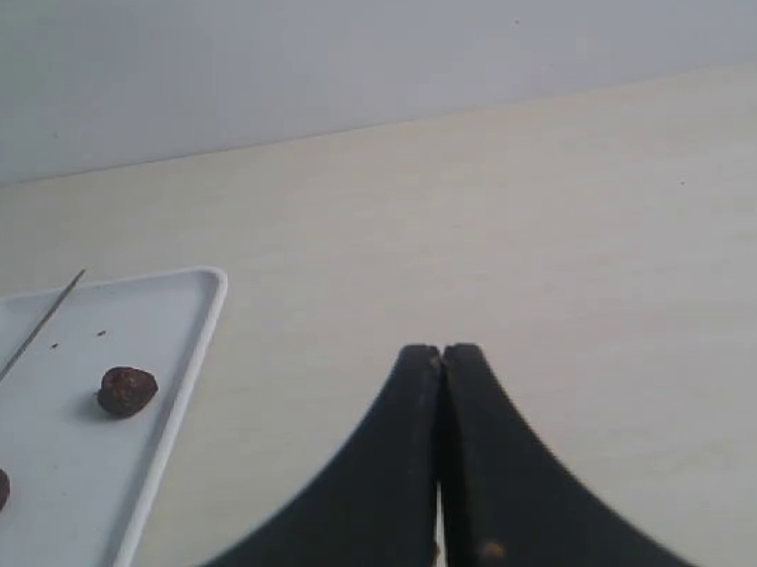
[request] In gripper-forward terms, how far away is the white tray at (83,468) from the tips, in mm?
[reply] 192 mm
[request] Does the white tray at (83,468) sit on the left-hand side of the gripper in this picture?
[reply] yep
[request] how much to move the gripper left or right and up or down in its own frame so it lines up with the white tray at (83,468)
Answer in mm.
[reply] left by 181 mm, down by 185 mm
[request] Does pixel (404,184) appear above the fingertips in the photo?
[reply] yep
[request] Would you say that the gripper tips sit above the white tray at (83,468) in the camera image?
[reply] yep
